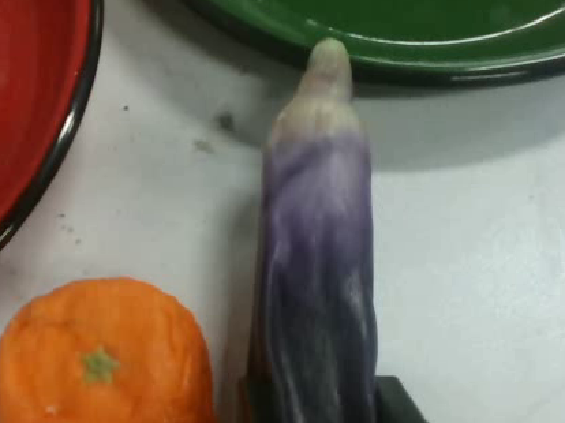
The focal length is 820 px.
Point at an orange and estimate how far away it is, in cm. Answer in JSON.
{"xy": [103, 384], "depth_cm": 18.9}
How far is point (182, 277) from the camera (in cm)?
24.6
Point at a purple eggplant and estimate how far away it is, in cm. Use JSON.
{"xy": [318, 287], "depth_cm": 17.8}
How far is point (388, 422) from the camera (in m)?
0.161
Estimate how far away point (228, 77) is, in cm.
26.9
